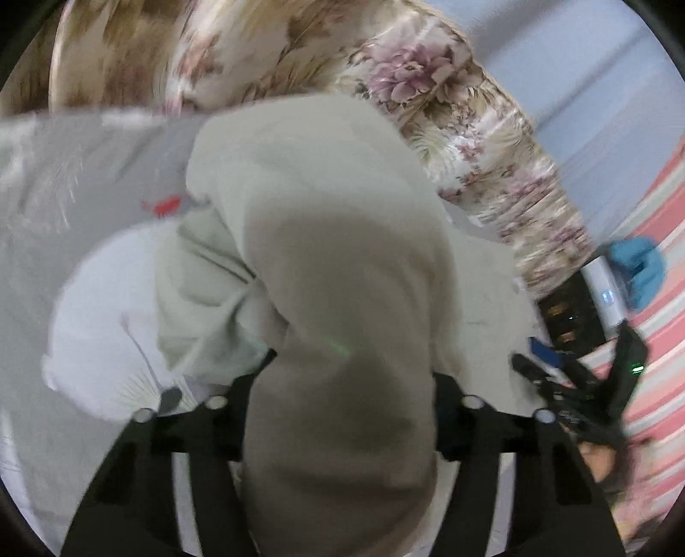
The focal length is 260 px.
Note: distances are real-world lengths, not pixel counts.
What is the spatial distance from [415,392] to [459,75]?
1.699ft

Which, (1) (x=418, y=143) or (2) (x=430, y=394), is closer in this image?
(2) (x=430, y=394)

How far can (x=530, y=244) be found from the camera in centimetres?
76.0

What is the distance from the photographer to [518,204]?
0.578 metres

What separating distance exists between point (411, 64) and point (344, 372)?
1.246 feet

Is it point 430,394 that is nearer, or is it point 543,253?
point 430,394

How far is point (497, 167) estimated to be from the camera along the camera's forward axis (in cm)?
55.9

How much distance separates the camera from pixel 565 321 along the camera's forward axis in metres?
0.901

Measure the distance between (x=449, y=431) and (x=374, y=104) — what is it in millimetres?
392

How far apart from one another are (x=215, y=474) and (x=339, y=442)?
35 millimetres

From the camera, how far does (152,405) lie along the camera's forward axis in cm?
9.6

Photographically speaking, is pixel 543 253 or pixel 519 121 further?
pixel 543 253

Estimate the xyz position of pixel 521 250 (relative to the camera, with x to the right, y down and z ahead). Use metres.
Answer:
(0.645, -0.109, 0.787)

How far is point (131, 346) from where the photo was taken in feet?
0.337

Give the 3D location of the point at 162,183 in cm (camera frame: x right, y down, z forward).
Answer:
(-13.7, -7.4, 15.6)

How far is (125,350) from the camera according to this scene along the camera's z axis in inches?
3.92

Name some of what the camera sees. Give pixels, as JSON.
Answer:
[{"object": "pink striped cloth", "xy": [659, 300]}, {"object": "garment", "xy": [326, 266]}]

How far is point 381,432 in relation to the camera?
0.067 m
